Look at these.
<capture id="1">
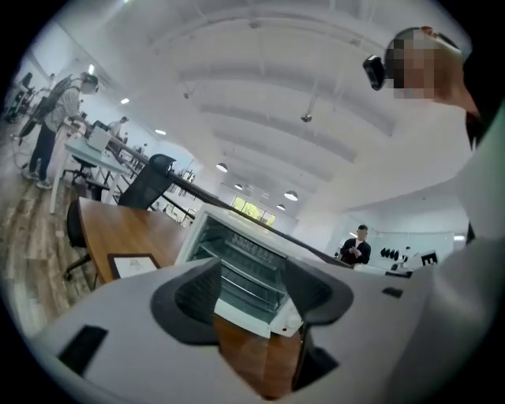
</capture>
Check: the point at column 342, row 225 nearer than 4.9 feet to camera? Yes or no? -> no
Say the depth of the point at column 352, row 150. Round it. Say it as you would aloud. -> eight feet
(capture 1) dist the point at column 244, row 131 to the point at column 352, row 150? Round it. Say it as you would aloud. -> twelve feet
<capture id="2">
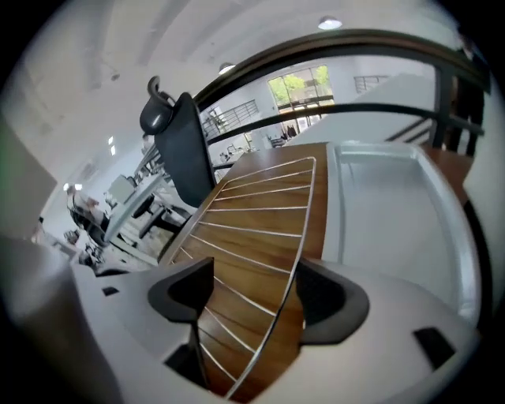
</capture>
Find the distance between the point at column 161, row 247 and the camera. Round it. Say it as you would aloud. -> four feet
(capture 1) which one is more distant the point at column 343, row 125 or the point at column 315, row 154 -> the point at column 315, row 154
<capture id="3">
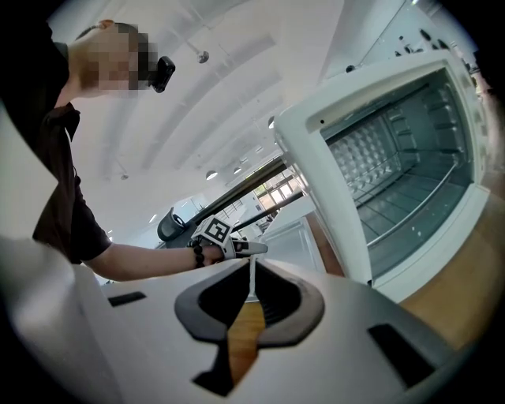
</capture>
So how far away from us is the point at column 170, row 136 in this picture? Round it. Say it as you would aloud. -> ten feet
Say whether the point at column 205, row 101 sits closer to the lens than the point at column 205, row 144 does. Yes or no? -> yes
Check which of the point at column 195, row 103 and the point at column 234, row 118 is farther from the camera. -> the point at column 234, row 118
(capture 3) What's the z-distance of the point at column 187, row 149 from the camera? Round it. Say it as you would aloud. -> thirteen feet
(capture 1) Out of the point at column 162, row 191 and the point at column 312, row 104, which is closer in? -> the point at column 162, row 191
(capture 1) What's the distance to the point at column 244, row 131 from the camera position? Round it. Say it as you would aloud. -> fourteen feet
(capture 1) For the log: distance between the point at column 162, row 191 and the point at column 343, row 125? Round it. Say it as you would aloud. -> eleven feet
